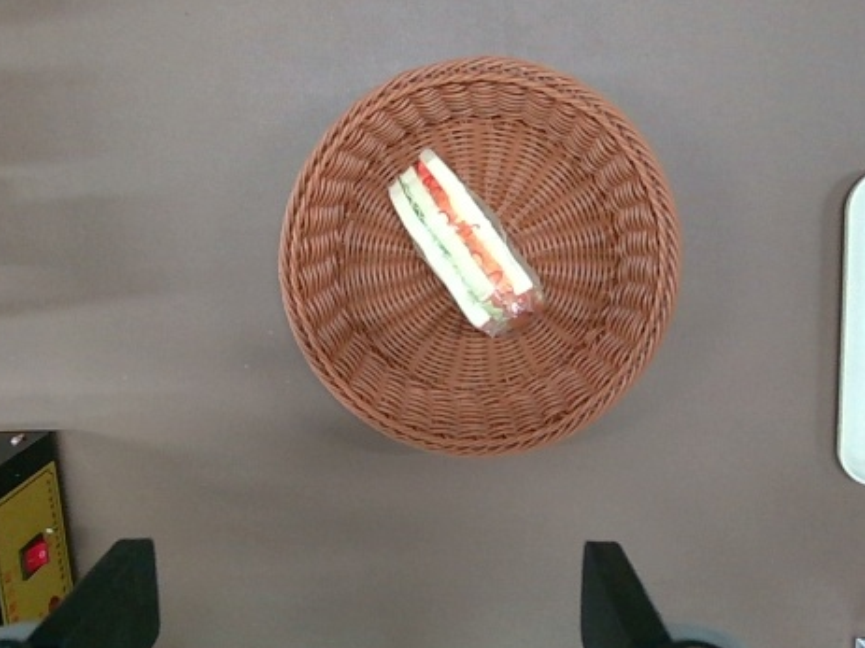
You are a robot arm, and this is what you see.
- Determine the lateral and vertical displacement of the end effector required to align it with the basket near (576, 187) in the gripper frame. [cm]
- right 12.8 cm, up 8.7 cm
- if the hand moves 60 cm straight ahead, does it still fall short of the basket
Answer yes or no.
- no
